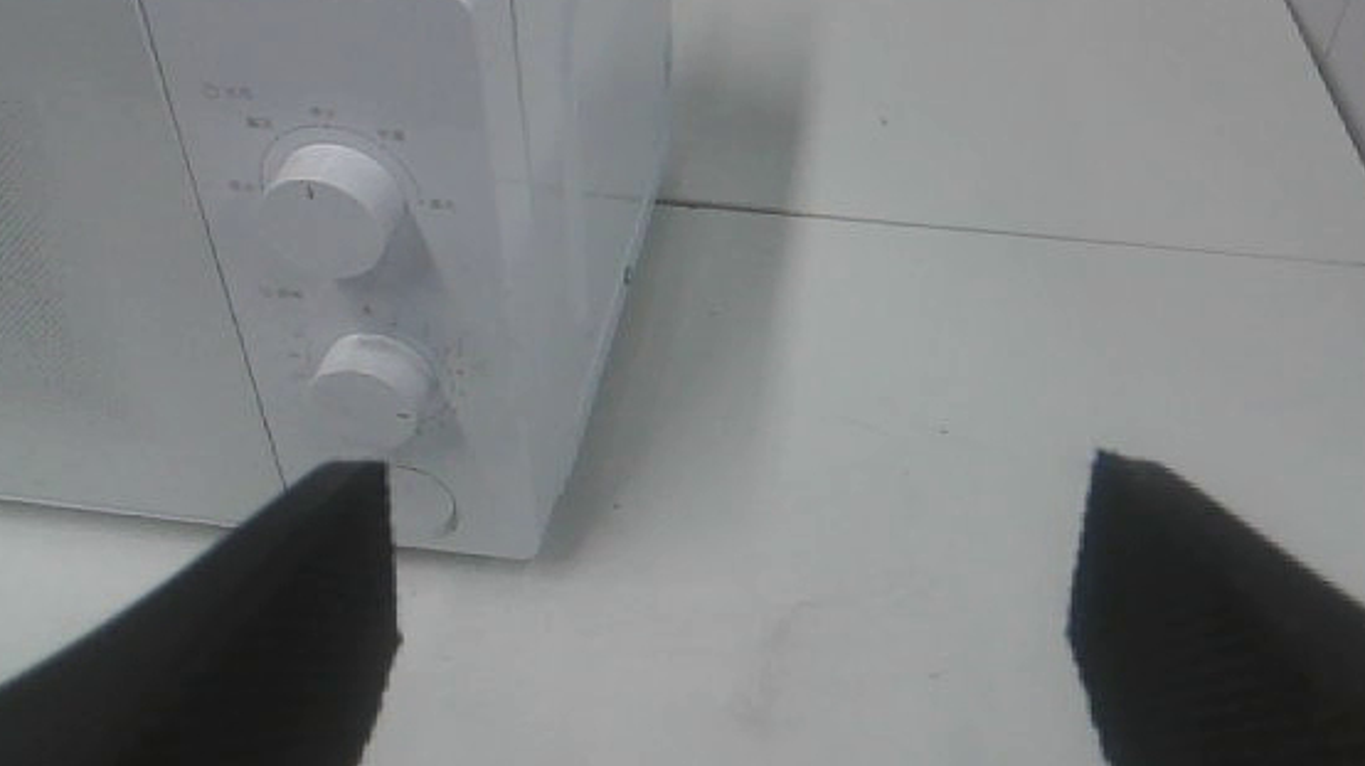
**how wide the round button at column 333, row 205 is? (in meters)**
0.034

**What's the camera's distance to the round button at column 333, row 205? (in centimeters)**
34.2

